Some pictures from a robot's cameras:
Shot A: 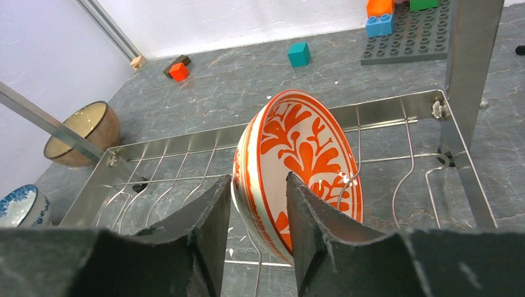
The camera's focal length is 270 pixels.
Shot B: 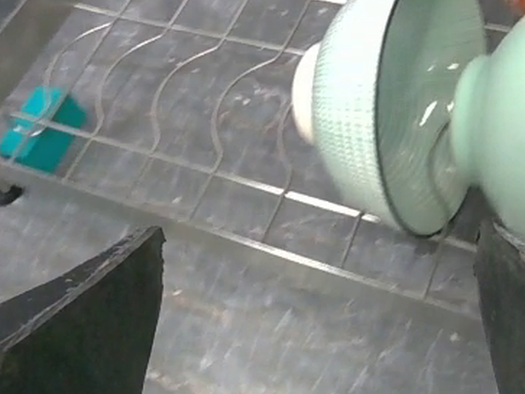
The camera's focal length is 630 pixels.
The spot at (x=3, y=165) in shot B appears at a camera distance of 36.0 cm.
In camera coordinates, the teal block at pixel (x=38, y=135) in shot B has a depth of 38.3 cm.
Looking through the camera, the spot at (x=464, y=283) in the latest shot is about 29.7 cm away.
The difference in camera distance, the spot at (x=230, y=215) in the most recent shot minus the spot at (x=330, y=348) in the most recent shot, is 5.1 cm.
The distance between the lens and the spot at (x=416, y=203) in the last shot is 23.8 cm.
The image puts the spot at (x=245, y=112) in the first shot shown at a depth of 39.7 cm.
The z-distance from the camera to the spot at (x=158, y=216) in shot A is 33.8 cm.
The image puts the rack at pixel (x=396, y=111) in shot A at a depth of 21.6 cm.
